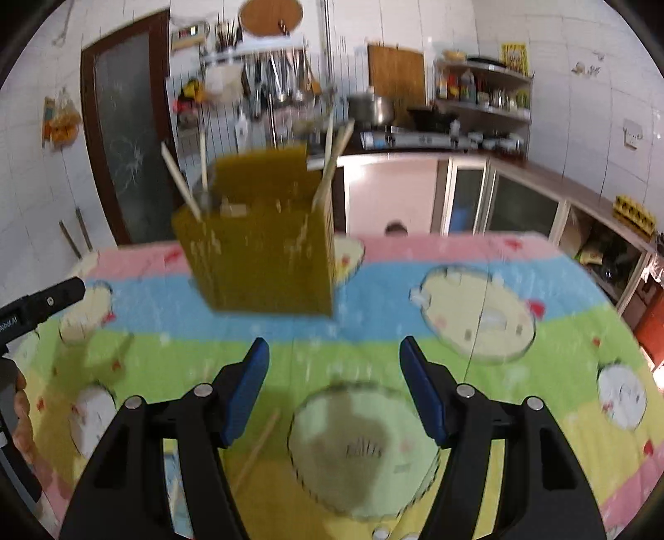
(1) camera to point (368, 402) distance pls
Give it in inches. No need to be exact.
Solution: 7 inches
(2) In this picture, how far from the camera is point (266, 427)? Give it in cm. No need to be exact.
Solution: 17 centimeters
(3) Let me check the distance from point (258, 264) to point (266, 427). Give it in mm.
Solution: 147 millimeters
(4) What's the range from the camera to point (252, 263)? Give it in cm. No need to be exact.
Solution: 24 centimeters
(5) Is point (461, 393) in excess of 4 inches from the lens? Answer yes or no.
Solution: no
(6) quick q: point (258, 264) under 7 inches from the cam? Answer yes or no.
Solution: no
